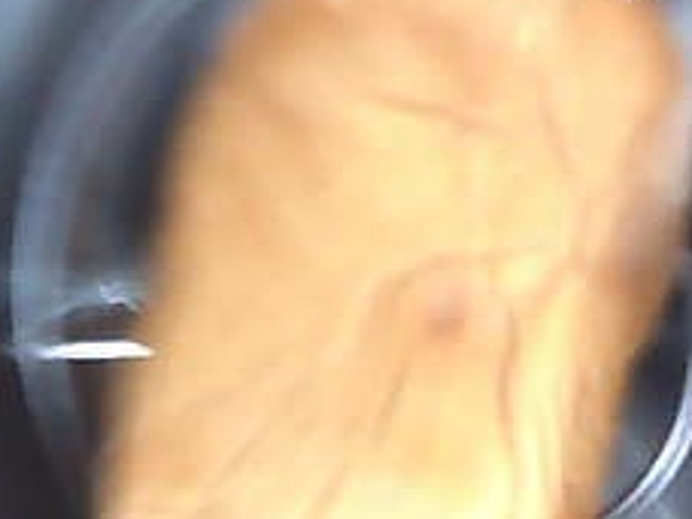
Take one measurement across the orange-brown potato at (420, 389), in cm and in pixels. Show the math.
Physical span ≈ 5.3 cm
Endpoints: (140, 313), (614, 442)
Span in the image = √((614 - 140)² + (442 - 313)²) = 491 px
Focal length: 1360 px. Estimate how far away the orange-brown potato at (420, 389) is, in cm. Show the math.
Depth = focal length · physical span / span in the image = 1360 · 5.3 / 491 = 14.7 cm
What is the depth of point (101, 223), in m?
0.206
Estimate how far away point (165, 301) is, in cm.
15.0
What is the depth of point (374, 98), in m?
0.145
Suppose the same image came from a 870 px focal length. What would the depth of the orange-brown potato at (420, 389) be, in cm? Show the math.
Depth = focal length · physical span / span in the image = 870 · 5.3 / 491 = 9.4 cm
